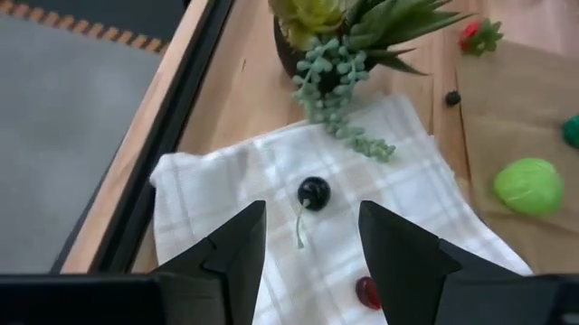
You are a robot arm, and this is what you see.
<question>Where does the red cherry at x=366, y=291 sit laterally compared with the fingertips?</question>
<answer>right by 0.041m</answer>
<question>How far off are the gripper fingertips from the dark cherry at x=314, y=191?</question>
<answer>0.101m</answer>
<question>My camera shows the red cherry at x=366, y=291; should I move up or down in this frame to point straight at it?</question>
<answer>down</answer>
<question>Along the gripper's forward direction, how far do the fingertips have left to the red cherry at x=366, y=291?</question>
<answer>0.060m</answer>
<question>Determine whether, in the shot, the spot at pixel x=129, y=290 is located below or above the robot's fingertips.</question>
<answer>below</answer>
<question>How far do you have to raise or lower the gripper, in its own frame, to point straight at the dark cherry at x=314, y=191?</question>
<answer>down by 0.035m</answer>
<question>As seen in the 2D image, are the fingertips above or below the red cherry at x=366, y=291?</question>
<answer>above</answer>
